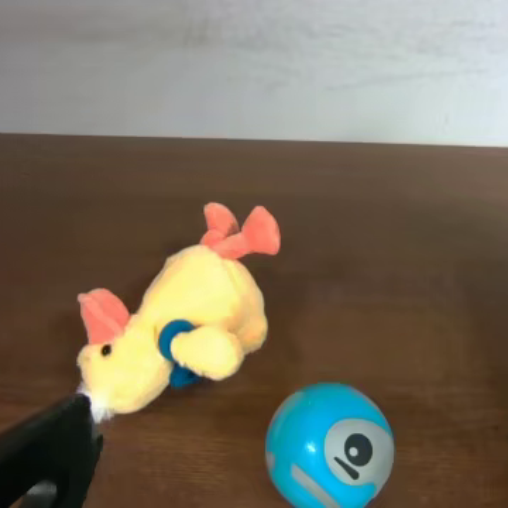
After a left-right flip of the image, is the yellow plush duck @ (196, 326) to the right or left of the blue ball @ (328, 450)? right
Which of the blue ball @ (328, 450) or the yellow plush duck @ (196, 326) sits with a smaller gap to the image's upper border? the yellow plush duck
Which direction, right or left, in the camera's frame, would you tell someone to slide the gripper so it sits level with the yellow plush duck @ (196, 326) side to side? left
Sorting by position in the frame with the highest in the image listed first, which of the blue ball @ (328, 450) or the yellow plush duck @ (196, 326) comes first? the yellow plush duck
